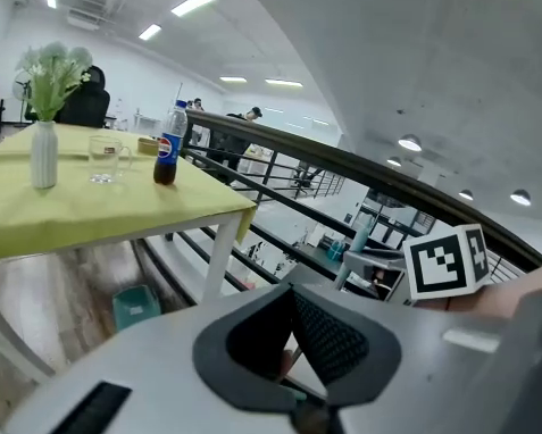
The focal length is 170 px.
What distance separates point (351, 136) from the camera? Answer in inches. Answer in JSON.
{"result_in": 173.2}

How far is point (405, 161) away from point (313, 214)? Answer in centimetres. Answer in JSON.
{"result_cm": 640.4}

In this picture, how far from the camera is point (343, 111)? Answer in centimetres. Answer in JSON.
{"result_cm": 295.4}

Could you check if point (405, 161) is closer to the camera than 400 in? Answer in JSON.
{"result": true}

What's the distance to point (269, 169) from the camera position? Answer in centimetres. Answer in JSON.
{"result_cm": 212.2}

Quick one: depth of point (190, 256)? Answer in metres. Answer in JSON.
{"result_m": 1.139}

